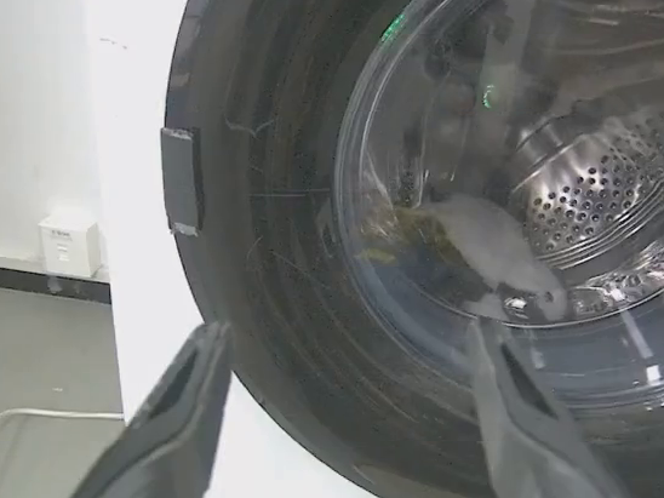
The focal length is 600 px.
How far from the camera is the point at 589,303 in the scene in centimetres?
41.7

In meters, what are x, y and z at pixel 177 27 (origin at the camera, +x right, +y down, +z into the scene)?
(-0.088, -0.125, 0.348)

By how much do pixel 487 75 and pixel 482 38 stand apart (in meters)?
0.023

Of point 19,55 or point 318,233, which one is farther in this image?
point 19,55

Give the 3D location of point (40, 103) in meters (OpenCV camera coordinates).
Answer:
(-0.474, -0.234, 0.992)

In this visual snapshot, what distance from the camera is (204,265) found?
0.376 metres

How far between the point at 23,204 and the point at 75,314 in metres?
0.215

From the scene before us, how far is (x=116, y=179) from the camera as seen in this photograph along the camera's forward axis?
1.288 feet

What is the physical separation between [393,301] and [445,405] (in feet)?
0.269

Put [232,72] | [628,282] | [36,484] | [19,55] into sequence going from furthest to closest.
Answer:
[19,55] > [36,484] > [628,282] > [232,72]

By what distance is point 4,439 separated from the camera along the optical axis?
2.595 feet

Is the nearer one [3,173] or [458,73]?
[458,73]

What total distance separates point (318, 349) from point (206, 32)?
0.202m

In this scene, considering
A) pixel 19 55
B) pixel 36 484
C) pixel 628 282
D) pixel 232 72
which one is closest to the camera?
pixel 232 72

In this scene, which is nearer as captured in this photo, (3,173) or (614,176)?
(614,176)

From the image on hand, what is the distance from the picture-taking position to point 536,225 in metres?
0.406

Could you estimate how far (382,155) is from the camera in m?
0.388

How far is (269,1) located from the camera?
1.037 feet

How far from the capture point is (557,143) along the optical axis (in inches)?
15.04

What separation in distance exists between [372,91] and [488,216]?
120 mm

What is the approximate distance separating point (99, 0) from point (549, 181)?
29.5 centimetres

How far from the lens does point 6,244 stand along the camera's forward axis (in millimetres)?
1117

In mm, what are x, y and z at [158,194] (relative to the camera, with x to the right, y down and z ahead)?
(-113, -34, 391)
